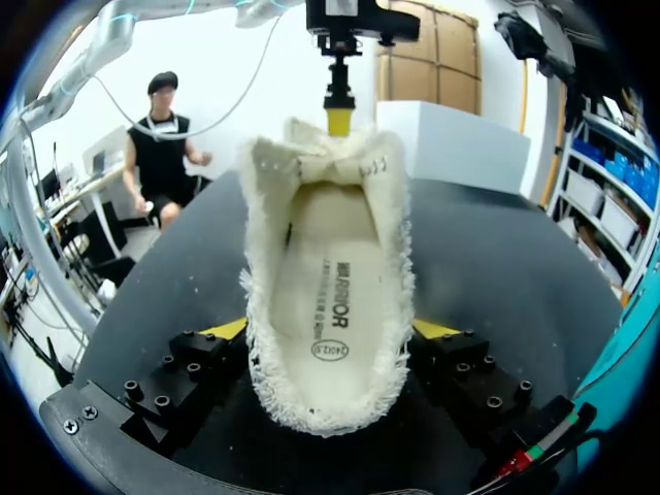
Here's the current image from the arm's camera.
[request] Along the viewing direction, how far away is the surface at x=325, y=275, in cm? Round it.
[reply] Maybe 14cm.
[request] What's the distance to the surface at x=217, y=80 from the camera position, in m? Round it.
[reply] 1.10m, roughly.
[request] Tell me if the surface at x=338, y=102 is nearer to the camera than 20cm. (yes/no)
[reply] yes
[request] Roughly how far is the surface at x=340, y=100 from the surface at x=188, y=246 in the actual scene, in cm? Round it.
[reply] Just about 20cm.
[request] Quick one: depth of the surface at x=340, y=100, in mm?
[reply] 155mm.
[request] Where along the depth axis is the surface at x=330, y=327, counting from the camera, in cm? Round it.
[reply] 11cm, roughly.
